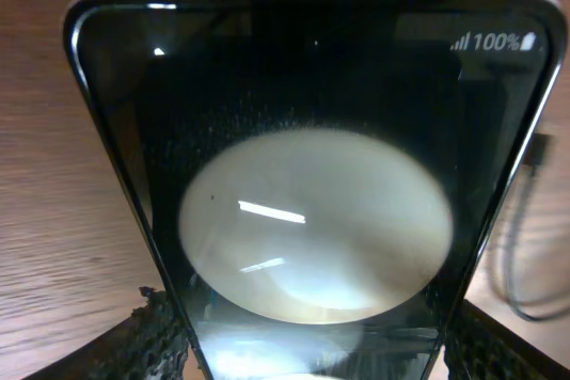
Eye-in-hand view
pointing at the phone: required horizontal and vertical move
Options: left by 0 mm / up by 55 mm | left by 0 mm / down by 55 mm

left by 0 mm / up by 55 mm

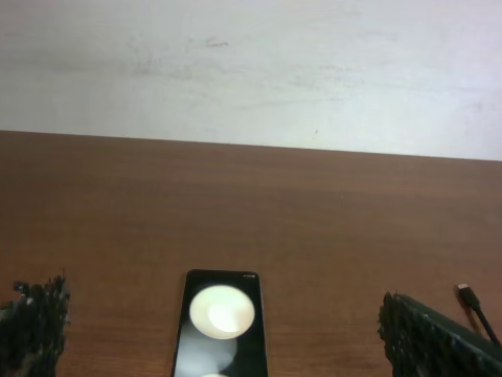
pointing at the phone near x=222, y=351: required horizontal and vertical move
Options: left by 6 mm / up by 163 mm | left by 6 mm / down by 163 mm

left by 6 mm / down by 163 mm

